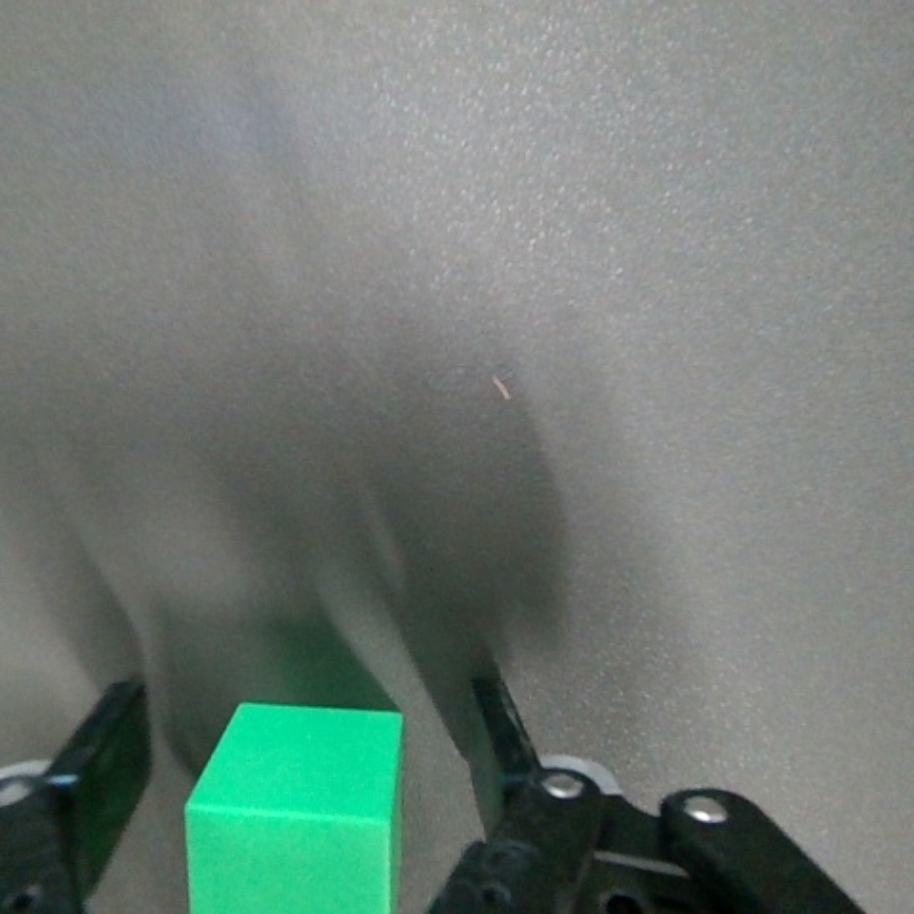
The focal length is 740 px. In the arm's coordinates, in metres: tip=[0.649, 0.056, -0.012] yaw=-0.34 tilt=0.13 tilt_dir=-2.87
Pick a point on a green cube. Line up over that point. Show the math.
Green cube: pixel (296, 810)
Where the gripper would land: (308, 744)
Error right in the image ≈ 0.005 m
Error up in the image ≈ 0.012 m (measured parallel to the ground, though from here the point appears below the landing spot)
Image right, in the arm's axes = (cos(yaw), sin(yaw)) = (cos(-0.34), sin(-0.34)) = (0.943, -0.333)
Image up, in the arm's axes = (-sin(yaw), cos(yaw)) = (0.333, 0.943)
Move = error right × image right + error up × image up = 0.005 × (0.943, -0.333) + 0.012 × (0.333, 0.943) = (0.009, 0.010) m
New position = tip + move = (0.649, 0.056) + (0.009, 0.010) = (0.658, 0.066) m
Length of the move = √(0.009² + 0.010²) = 0.013 m
Lined up to begin with (within 0.02 m)? 0.013 < 0.02, so yes
